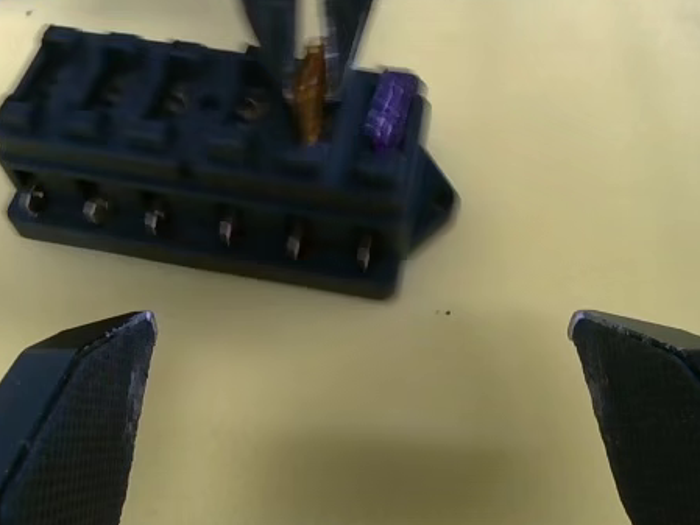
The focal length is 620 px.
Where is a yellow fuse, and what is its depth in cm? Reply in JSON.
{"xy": [309, 83], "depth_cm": 11.5}
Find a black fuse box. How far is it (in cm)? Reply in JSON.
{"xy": [145, 148], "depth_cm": 12.2}
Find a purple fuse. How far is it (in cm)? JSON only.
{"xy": [398, 86], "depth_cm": 12.4}
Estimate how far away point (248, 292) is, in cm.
14.2
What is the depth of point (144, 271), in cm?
14.6
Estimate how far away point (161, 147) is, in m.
0.12
